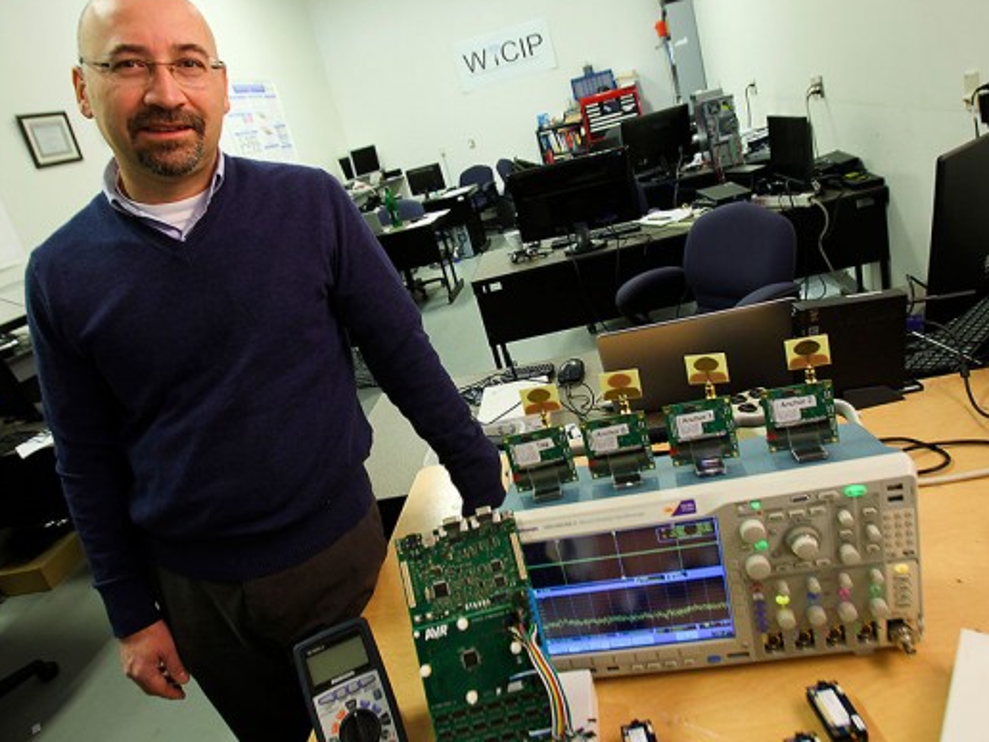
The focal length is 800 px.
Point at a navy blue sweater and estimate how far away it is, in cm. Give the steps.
Position in the image: (229, 380)
Edge pixels: (68, 491), (393, 273)
Span in the image = √((393 - 68)² + (491 - 273)²) = 391 px
Real span ≈ 48.8 cm
Depth = focal length × real span / span in the image = 800 × 48.8 / 391 = 99.8 cm
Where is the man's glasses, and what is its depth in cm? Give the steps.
Position in the image: (148, 69)
Edge pixels: (81, 64), (223, 68)
Span in the image = √((223 - 81)² + (68 - 64)²) = 142 px
Real span ≈ 16.7 cm
Depth = focal length × real span / span in the image = 800 × 16.7 / 142 = 94.1 cm
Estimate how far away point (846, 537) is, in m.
0.749
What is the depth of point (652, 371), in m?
1.187
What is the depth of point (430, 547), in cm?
76.6
